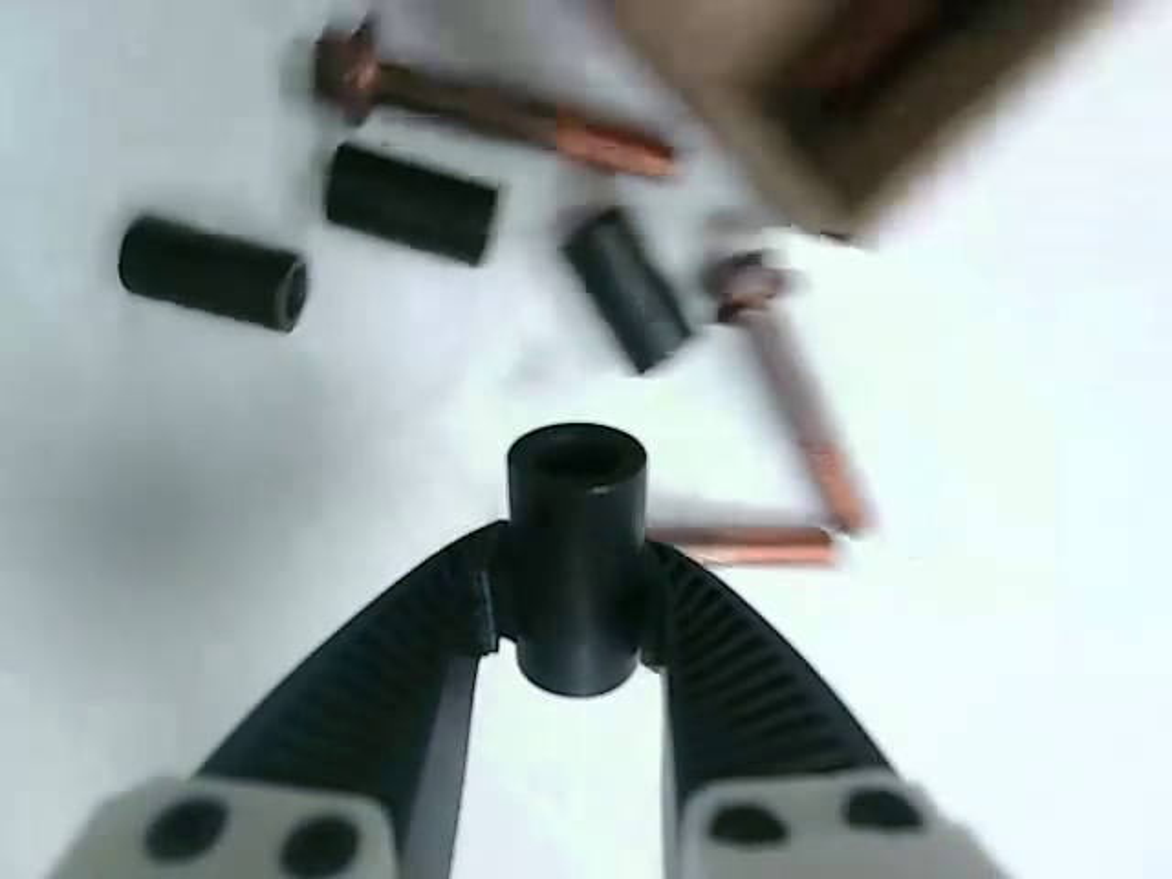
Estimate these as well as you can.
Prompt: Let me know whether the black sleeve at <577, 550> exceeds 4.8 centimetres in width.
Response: no

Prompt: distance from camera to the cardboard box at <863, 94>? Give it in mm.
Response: 161 millimetres

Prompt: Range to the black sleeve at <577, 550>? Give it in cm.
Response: 12.0 centimetres

